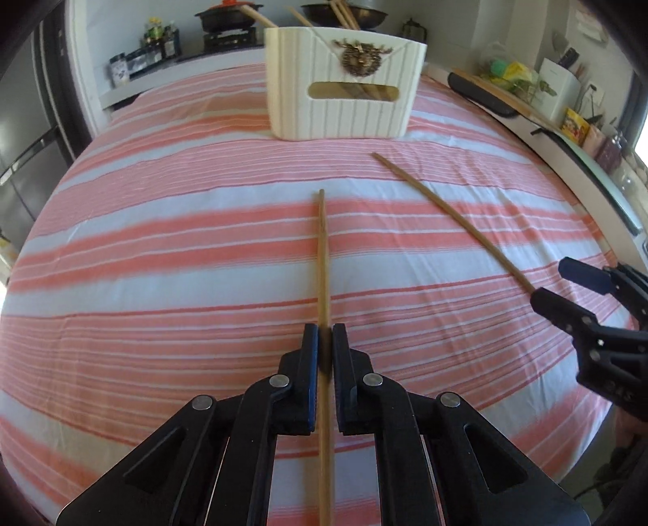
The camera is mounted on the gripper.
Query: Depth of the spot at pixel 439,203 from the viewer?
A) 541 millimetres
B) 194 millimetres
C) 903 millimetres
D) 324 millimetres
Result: B)
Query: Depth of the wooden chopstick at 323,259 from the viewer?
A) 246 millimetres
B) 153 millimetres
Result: B)
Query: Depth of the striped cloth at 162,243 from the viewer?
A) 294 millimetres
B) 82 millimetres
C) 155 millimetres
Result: C)
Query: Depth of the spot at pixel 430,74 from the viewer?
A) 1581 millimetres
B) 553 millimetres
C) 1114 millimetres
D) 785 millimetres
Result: B)
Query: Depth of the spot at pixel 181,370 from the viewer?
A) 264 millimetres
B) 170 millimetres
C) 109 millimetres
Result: C)
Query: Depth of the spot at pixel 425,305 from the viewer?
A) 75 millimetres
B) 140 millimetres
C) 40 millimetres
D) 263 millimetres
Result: B)
